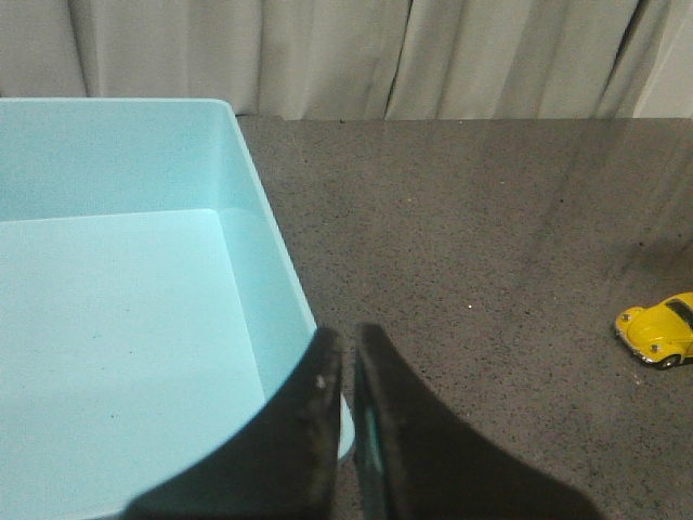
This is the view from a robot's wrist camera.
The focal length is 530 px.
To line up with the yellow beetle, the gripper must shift right.
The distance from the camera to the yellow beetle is 15.8 in.
